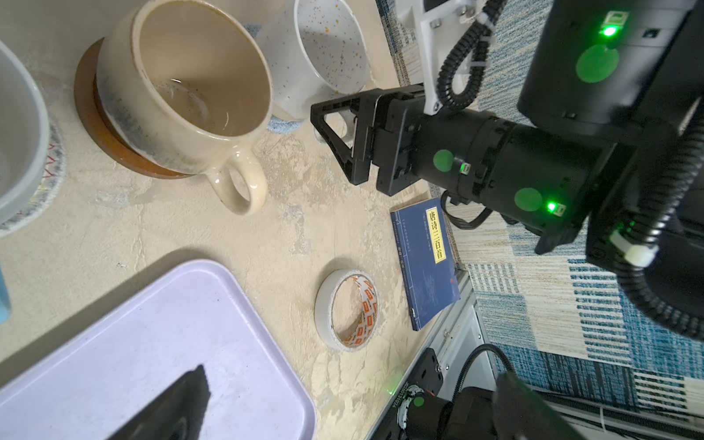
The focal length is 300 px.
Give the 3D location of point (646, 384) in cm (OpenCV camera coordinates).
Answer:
(51.6, 26.9, 52.1)

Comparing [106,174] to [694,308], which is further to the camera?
[106,174]

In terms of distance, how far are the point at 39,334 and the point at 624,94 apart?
0.351 m

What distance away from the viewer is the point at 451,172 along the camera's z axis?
20.6 centimetres

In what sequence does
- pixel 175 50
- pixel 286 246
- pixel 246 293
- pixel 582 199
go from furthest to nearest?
pixel 286 246, pixel 246 293, pixel 175 50, pixel 582 199

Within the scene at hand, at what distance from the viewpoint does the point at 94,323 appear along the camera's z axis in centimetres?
19.6

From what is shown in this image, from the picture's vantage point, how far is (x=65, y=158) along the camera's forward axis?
0.661ft

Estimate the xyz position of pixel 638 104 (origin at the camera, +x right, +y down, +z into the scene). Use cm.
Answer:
(13.5, -5.1, 14.0)

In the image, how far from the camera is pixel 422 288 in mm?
492

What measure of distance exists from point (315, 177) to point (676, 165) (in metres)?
0.299

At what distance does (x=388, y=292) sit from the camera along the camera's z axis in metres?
0.444

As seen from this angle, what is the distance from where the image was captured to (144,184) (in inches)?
9.21

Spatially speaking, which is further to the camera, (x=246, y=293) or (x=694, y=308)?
(x=246, y=293)

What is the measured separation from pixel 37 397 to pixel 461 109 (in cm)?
32.0

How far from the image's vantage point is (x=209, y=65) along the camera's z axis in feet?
0.750

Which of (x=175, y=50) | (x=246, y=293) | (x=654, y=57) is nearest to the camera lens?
(x=654, y=57)

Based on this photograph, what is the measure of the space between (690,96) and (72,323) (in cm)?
36.0

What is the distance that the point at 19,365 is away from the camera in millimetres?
178

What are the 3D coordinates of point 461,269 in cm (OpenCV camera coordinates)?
(23.8, 10.1, 64.6)

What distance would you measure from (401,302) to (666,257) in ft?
1.143

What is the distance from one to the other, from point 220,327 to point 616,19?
31.6 cm

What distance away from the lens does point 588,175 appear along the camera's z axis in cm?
16.1
